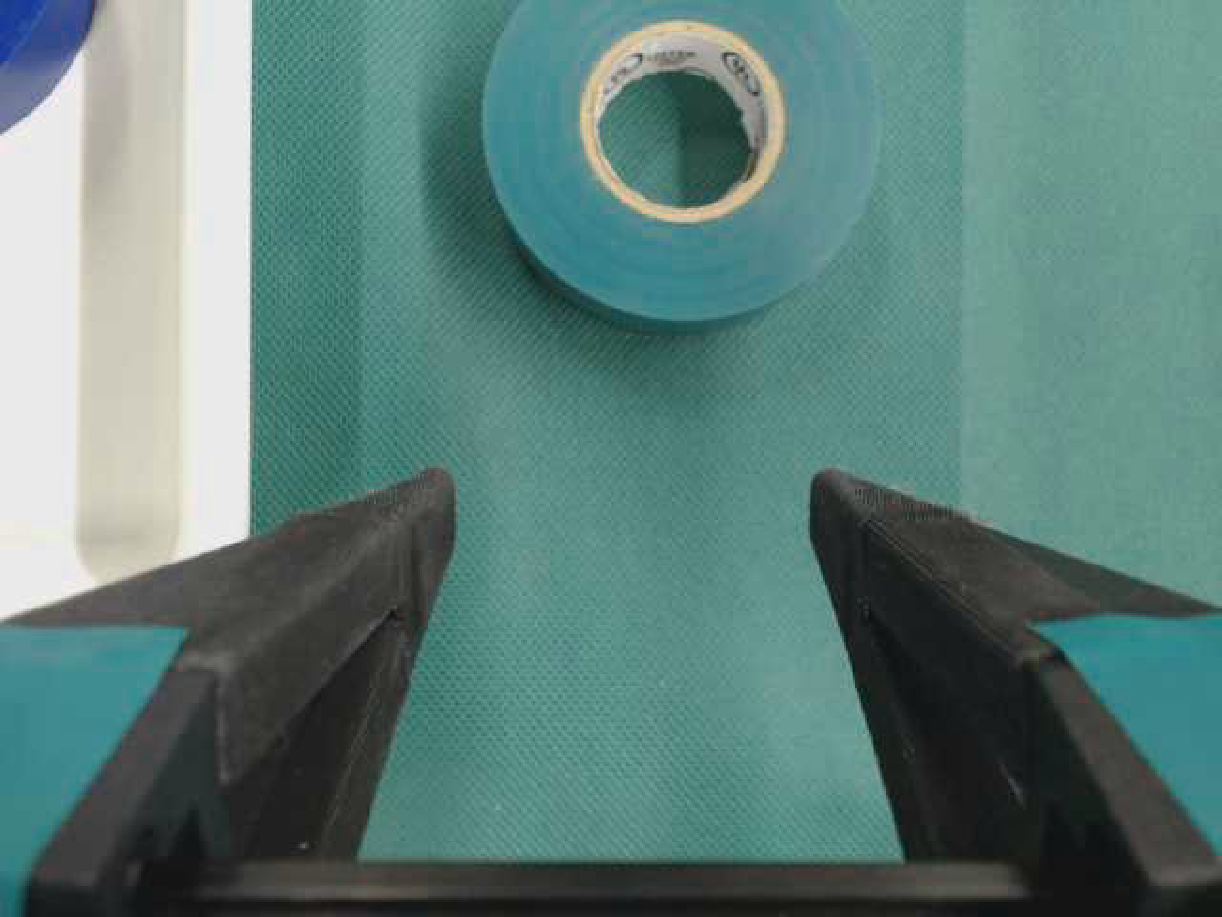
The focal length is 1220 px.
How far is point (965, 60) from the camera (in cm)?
23.9
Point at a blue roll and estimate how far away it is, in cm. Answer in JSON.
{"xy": [652, 266], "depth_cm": 21.7}
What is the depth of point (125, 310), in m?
0.228
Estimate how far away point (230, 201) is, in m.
0.192
